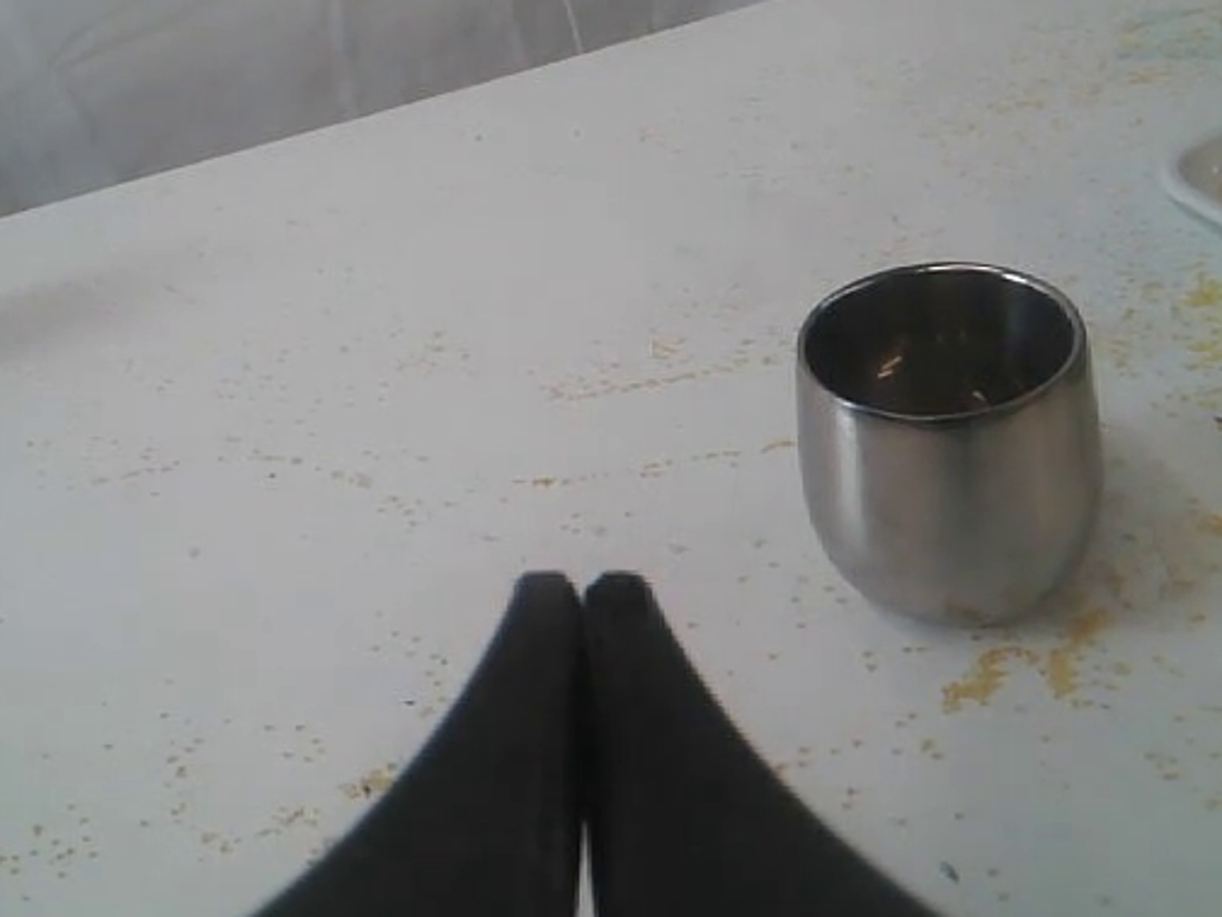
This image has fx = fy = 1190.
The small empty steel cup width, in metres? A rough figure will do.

0.07

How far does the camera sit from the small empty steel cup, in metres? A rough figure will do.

0.27

